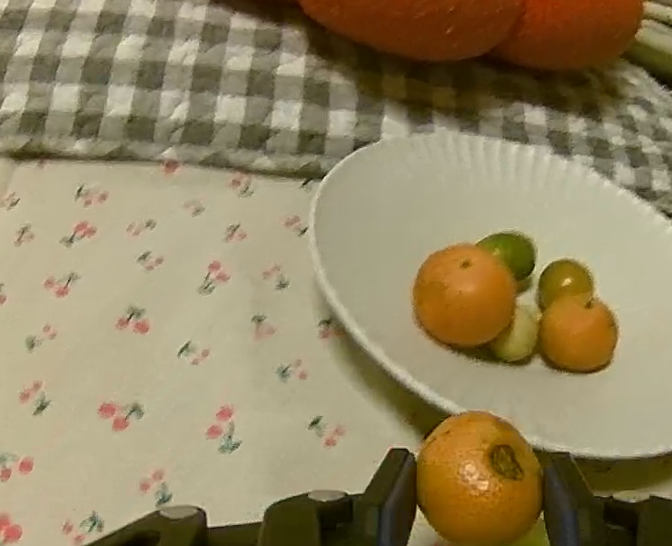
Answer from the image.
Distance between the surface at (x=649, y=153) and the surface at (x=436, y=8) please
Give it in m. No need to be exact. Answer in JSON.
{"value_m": 0.18}
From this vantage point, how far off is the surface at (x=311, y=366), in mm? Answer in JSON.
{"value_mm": 266}
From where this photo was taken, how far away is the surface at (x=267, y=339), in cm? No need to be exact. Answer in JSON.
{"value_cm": 27}
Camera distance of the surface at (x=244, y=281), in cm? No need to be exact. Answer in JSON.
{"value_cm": 29}
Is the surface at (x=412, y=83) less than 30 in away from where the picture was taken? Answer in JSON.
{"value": true}
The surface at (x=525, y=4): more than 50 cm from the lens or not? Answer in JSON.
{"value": false}
